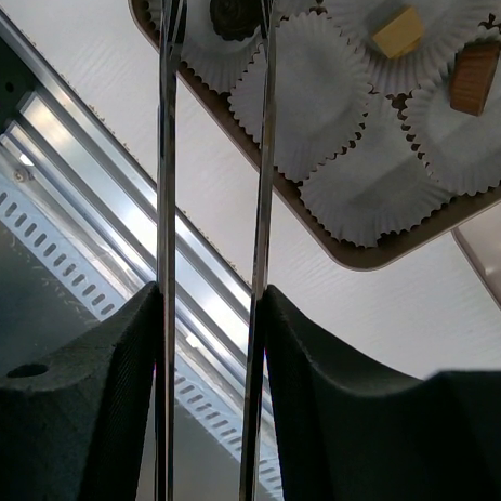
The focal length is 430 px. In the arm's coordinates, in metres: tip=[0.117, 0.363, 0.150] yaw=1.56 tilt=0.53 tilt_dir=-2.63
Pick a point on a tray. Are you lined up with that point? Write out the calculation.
Tray: at (463, 208)
Going straight down, the gripper lands at: (276, 186)
Error right in the image ≈ 0.098 m
Error up in the image ≈ 0.009 m (measured in the arm's xy plane; from this camera angle, the point appears below the landing spot)
Image right, in the arm's axes = (cos(yaw), sin(yaw)) = (cos(1.56), sin(1.56)) = (0.011, 1.000)
Image up, in the arm's axes = (-sin(yaw), cos(yaw)) = (-1.000, 0.011)
Move = error right × image right + error up × image up = 0.098 × (0.011, 1.000) + 0.009 × (-1.000, 0.011) = (-0.008, 0.098) m
Target = tip + move = (0.117, 0.363) + (-0.008, 0.098) = (0.109, 0.461) m
Length of the move = √((-0.008)² + 0.098²) = 0.098 m
Lined up (within 0.02 m)? 0.098 ≥ 0.02, so no
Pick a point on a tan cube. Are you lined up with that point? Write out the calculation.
Tan cube: at (398, 38)
Going straight down, the gripper lands at: (276, 186)
Error right in the image ≈ 0.057 m
Error up in the image ≈ 0.085 m
Image right, in the arm's axes = (cos(yaw), sin(yaw)) = (cos(1.56), sin(1.56)) = (0.011, 1.000)
Image up, in the arm's axes = (-sin(yaw), cos(yaw)) = (-1.000, 0.011)
Move = error right × image right + error up × image up = 0.057 × (0.011, 1.000) + 0.085 × (-1.000, 0.011) = (-0.084, 0.058) m
Target = tip + move = (0.117, 0.363) + (-0.084, 0.058) = (0.033, 0.421) m
Length of the move = √((-0.084)² + 0.058²) = 0.102 m
Lined up (within 0.02 m)? 0.102 ≥ 0.02, so no
